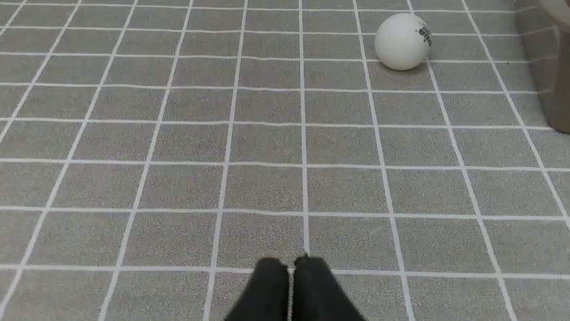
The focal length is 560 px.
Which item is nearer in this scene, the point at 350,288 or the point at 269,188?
the point at 350,288

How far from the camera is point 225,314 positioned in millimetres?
267

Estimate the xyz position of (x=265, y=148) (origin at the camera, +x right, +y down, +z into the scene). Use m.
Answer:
(-0.012, -0.007, 0.353)

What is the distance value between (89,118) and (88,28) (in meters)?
0.116

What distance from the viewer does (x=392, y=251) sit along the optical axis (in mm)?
298

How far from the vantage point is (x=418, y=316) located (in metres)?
0.271

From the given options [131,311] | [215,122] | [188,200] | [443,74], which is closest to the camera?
[131,311]

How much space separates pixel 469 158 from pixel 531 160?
0.040 metres

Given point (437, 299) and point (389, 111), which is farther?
point (389, 111)

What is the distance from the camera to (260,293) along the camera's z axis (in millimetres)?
97

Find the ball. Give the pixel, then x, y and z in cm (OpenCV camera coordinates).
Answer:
(403, 42), at (8.6, -8.6, 41.1)

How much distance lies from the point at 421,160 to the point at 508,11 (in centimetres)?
22.6

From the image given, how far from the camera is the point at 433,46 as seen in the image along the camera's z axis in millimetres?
452

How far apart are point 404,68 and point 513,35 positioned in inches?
4.62

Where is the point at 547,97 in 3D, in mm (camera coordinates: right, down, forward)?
(173, -42, 376)

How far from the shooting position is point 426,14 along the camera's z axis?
0.489 metres

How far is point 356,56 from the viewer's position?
1.428 feet

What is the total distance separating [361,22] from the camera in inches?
18.67
